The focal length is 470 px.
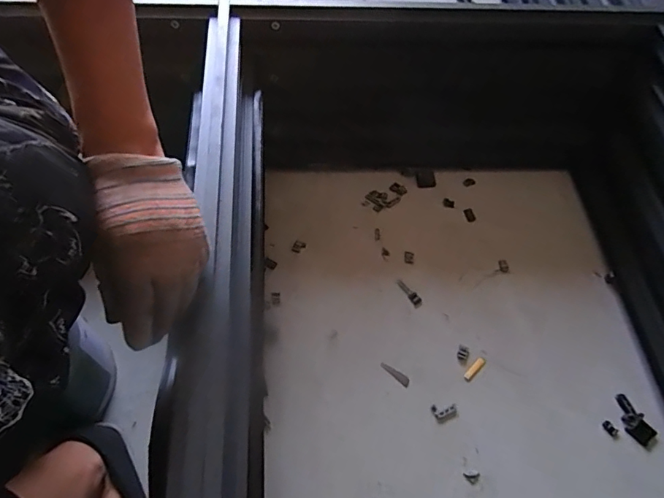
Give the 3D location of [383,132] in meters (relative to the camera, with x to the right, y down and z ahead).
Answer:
(0.079, -0.179, 0.721)

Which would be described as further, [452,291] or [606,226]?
[606,226]

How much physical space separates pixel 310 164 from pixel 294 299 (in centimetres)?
23.0

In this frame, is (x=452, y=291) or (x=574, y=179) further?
(x=574, y=179)

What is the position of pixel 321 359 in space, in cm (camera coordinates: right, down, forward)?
(-1.4, 14.1, 59.4)

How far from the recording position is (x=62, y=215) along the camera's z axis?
26.5cm

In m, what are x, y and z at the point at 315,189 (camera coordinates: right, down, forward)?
(-0.026, -0.091, 0.718)

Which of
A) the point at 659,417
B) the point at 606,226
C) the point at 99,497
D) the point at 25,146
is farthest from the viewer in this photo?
the point at 606,226

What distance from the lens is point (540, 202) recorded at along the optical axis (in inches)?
29.18

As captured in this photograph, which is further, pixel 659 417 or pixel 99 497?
pixel 659 417

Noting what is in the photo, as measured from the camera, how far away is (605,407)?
599 mm

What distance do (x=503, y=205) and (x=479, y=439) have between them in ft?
1.154

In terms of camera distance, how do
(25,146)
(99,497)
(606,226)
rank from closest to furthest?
(25,146)
(99,497)
(606,226)

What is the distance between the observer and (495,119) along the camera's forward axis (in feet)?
2.343

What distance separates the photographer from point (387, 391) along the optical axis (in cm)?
58.4

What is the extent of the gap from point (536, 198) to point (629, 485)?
0.404 m

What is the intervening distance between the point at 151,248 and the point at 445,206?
0.519 meters

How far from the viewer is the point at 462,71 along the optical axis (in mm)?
650

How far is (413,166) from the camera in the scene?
0.751 meters

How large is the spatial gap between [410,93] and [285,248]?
0.935ft

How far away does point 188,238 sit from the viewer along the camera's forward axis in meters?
0.330

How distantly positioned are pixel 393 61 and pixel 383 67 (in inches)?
0.58

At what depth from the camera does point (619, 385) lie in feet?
2.018
